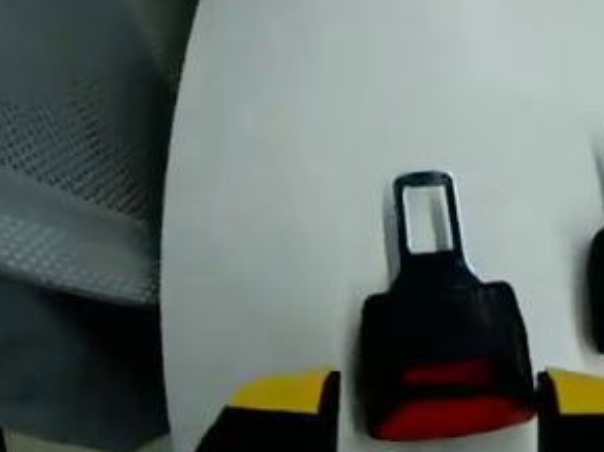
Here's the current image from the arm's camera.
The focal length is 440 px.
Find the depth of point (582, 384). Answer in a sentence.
In this image, the depth of point (582, 384) is roughly 3.3 inches.
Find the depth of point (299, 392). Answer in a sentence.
In this image, the depth of point (299, 392) is roughly 3.8 inches.
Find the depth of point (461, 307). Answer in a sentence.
In this image, the depth of point (461, 307) is roughly 4.5 inches.
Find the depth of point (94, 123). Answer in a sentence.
In this image, the depth of point (94, 123) is roughly 7.3 inches.
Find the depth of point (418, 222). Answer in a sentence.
In this image, the depth of point (418, 222) is roughly 6.2 inches.
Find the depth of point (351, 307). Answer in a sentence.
In this image, the depth of point (351, 307) is roughly 6.0 inches.
